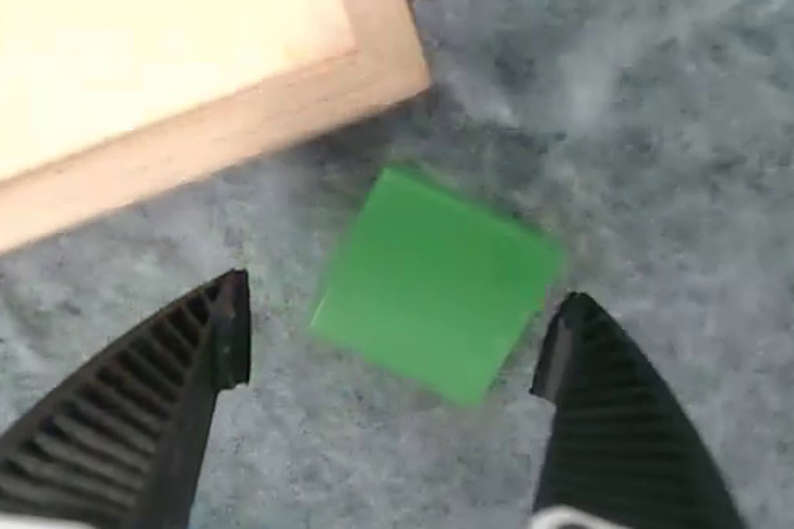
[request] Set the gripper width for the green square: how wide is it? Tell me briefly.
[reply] Something like 1.5 in.
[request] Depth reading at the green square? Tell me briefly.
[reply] Around 5.2 in.
